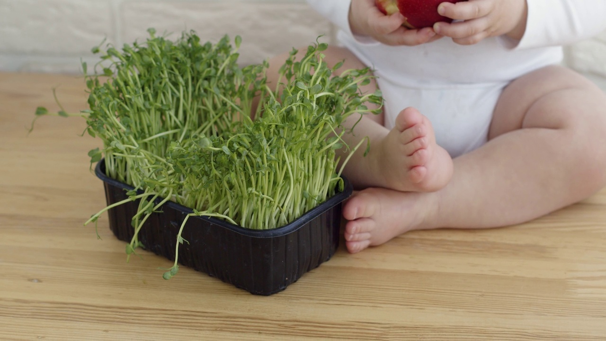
Determine whether the point at (15, 159) or the black plastic tray is closer to the camera.
=> The black plastic tray
Estimate depth: the point at (539, 259).
=> 97.3 centimeters
How much distance separates the camera from the point at (510, 196)?
=> 102.0 centimeters
what depth is the point at (58, 175) at
=> 115.4 centimeters
Find the real distance, not the image one, between the black plastic tray at (233, 241) and the point at (510, 196).
=> 32.2 centimeters
How far from the point at (15, 159) is the point at (539, 259)?
=> 65.9 centimeters
